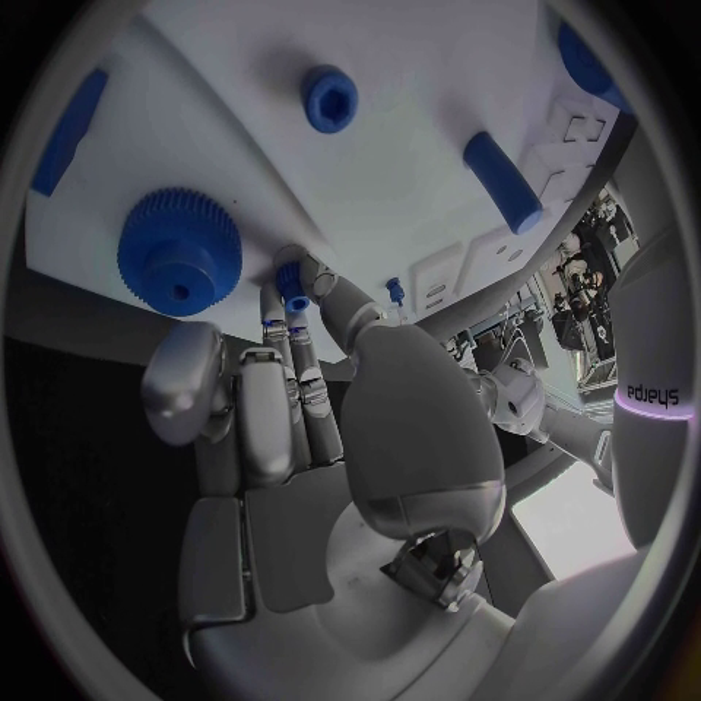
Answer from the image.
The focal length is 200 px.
**Of the blue gear at (178,249) and pixel (416,256), which one is farther from the camera?**
pixel (416,256)

**depth from camera for pixel (357,183)
Measure in centimetres. Round it.**
8

**Let me know whether pixel (400,275) is farther from the camera than 9 cm. (Y/N)**
Y

**Can you tell me which is farther away, pixel (193,221) or pixel (438,224)?**
pixel (438,224)

**What's the distance to pixel (213,213) from the camera position (centimetres)? Round it.**
6

**Range to pixel (434,281) (centimetres)? Round it.**
18

